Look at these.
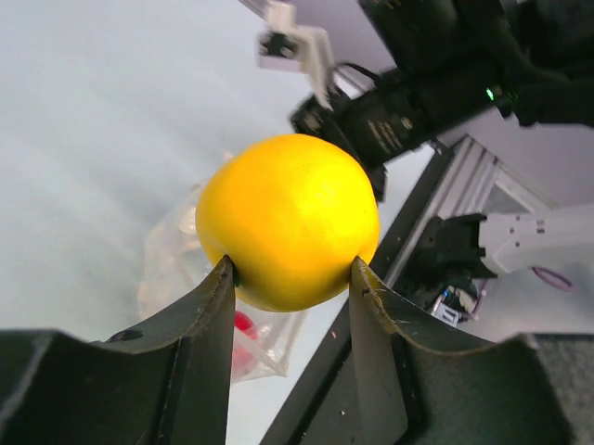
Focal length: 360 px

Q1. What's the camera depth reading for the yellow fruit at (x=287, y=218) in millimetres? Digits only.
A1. 124

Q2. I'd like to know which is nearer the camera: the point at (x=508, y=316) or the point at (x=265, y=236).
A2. point at (x=265, y=236)

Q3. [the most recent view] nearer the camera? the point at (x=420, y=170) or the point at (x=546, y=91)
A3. point at (x=546, y=91)

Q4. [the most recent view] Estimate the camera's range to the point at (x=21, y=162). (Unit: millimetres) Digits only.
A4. 460

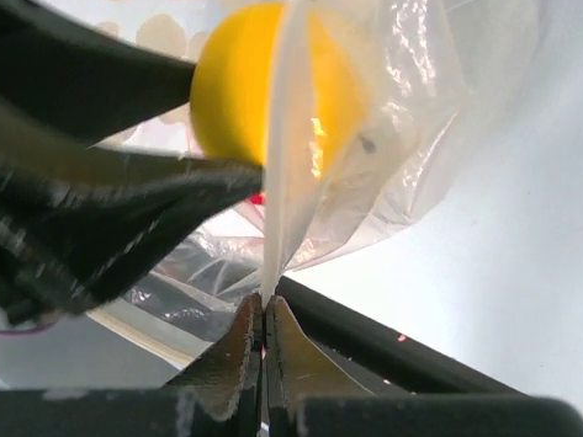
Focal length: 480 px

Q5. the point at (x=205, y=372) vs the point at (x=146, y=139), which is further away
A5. point at (x=146, y=139)

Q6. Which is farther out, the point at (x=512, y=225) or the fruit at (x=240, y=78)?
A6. point at (x=512, y=225)

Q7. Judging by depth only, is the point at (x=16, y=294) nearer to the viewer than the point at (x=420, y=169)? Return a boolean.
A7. true

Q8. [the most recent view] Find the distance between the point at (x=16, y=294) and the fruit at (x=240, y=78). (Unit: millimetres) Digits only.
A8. 108

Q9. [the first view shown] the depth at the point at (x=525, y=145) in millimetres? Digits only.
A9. 661

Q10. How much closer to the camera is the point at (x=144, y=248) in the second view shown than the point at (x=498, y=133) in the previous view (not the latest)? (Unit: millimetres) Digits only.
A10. 511

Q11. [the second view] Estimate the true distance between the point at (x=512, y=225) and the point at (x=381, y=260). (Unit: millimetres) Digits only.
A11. 89

